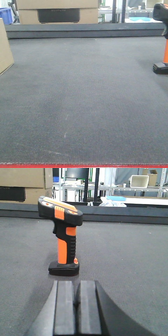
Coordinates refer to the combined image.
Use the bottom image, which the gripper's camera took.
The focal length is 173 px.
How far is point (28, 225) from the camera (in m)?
0.842
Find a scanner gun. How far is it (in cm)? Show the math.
Position in the image: (63, 238)
Edges: (60, 201), (60, 275)
Size in pixels = 275 - 201 = 74 px
Actual size ≈ 17.8 cm
Distance = focal length × actual size / size in pixels = 173 × 17.8 / 74 = 41.6 cm
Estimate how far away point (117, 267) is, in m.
0.477
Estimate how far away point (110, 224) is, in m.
0.905
